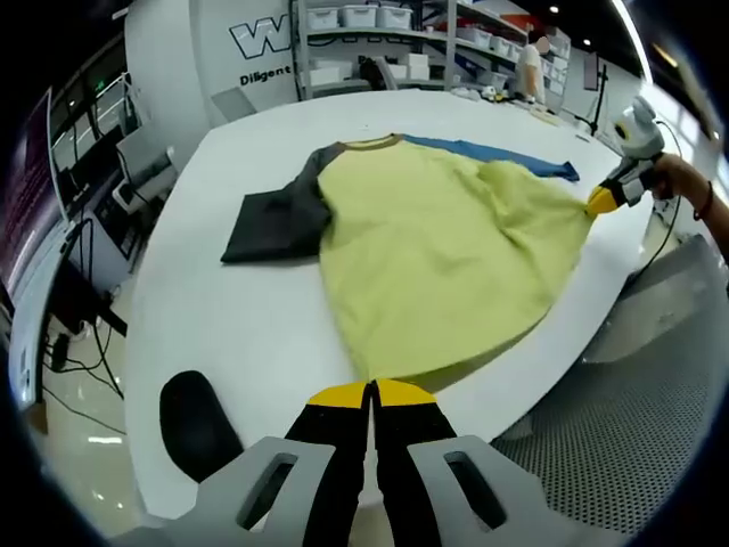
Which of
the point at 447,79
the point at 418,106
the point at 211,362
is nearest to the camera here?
the point at 211,362

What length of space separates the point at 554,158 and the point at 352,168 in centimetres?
55.3

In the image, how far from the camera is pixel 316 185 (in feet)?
0.93

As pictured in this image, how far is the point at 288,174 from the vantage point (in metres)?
0.36

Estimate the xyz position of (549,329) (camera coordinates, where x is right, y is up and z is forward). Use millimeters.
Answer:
(169, -53, 177)

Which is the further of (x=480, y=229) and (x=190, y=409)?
(x=480, y=229)

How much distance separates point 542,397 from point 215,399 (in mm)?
259

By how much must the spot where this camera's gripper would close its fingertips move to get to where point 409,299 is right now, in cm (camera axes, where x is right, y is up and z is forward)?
(3.5, 3.0, 7.1)

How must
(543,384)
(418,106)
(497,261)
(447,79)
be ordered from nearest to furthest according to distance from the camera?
(543,384) → (497,261) → (418,106) → (447,79)

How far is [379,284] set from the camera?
207 mm

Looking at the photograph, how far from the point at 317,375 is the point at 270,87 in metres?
2.74

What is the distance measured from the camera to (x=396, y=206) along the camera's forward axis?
283 millimetres

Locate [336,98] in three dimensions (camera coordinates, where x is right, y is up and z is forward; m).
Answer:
(-0.140, 0.733, 0.813)

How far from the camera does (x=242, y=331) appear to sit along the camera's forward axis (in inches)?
7.46

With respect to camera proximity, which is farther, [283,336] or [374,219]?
[374,219]

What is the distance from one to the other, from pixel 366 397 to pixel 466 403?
4.09 inches

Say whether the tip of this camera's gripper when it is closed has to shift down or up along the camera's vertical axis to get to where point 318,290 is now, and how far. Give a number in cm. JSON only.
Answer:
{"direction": "up", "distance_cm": 3.6}

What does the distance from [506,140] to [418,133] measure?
255mm

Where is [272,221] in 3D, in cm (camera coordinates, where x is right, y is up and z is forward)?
(-11.7, 6.3, 27.0)

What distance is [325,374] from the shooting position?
167 millimetres

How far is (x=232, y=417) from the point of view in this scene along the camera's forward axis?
141mm

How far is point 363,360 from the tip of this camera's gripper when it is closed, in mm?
41

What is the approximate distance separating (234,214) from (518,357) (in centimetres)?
37.9

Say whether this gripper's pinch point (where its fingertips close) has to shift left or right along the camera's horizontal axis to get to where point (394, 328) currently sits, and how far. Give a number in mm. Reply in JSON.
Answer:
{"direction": "right", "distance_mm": 21}

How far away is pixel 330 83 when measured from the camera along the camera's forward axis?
157.7 centimetres

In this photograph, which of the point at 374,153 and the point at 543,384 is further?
the point at 374,153

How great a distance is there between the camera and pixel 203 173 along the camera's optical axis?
421 millimetres
